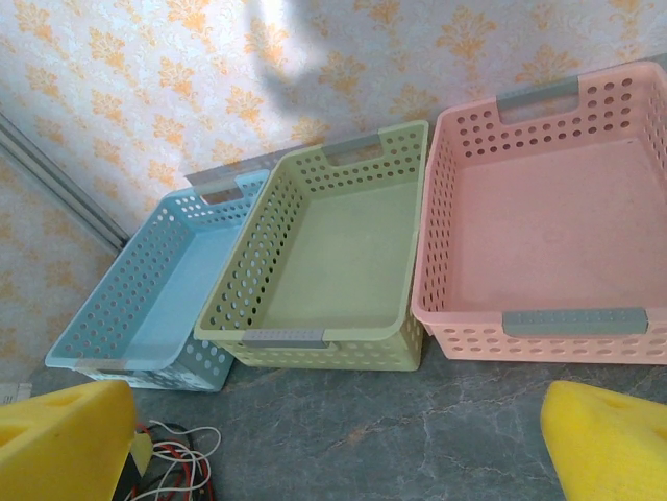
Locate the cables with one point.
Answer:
(177,459)

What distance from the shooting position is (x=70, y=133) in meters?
0.651

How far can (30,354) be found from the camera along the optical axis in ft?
2.211

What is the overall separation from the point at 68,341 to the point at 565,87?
627mm

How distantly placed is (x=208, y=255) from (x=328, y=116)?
274 millimetres

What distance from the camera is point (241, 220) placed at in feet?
2.067

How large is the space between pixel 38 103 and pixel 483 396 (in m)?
0.732

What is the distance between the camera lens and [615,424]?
7.1cm

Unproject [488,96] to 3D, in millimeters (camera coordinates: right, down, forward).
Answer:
(171, -170, 459)

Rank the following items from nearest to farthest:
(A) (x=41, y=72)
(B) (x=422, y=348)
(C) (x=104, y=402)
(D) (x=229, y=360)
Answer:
(C) (x=104, y=402) < (B) (x=422, y=348) < (D) (x=229, y=360) < (A) (x=41, y=72)

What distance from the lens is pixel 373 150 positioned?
52.4 cm

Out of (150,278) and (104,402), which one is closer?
(104,402)

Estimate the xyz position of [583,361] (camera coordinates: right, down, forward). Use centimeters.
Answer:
(18.5, 8.6, 30.5)

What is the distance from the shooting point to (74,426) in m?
0.074

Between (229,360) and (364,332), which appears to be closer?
(364,332)

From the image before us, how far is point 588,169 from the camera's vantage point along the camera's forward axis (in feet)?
1.424

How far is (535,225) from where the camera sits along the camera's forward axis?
41.2 cm

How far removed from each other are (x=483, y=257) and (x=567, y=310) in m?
0.159
